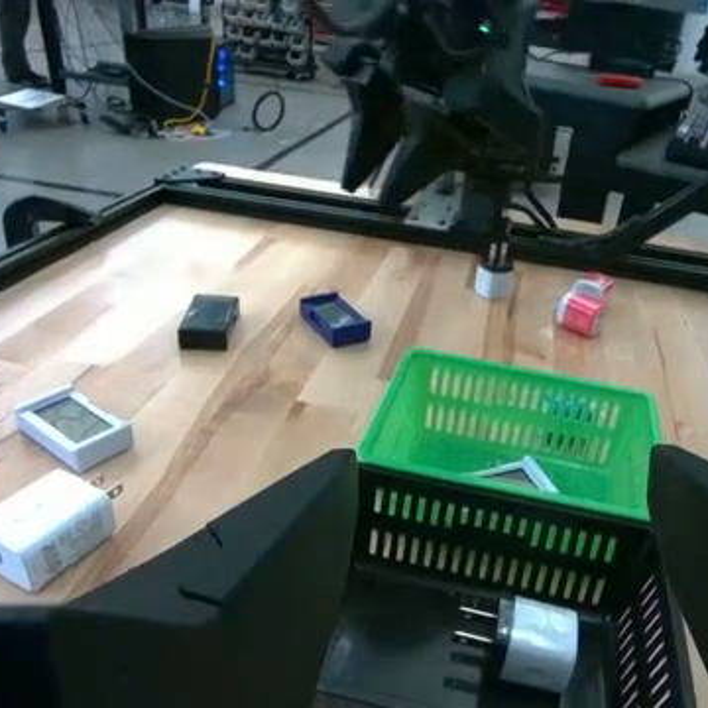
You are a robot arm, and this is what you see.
Query: Does the left side of the frame lie nearer to the white charger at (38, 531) than the right side does?
Result: yes
Query: In a right-to-left scan of the image, is the white charger met after or before the midpoint?
Result: after
